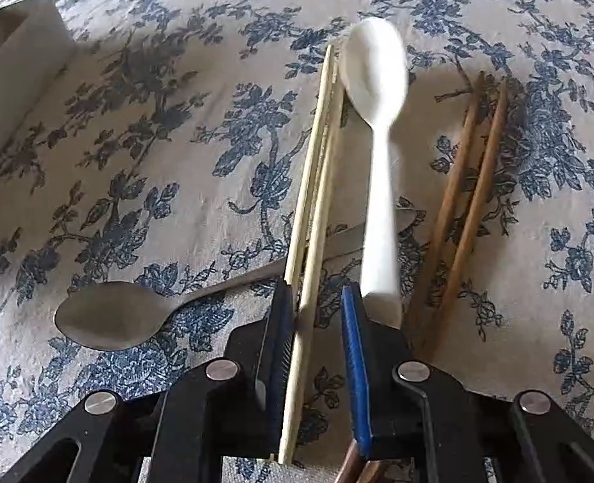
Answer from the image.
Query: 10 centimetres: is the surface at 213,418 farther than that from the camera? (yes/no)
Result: No
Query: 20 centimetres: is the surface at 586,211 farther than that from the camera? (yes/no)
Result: No
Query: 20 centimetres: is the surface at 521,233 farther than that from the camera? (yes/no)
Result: No
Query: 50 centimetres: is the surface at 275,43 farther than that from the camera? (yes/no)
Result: No
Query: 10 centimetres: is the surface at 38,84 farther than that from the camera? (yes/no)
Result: Yes
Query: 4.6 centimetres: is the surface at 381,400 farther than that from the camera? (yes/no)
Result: Yes
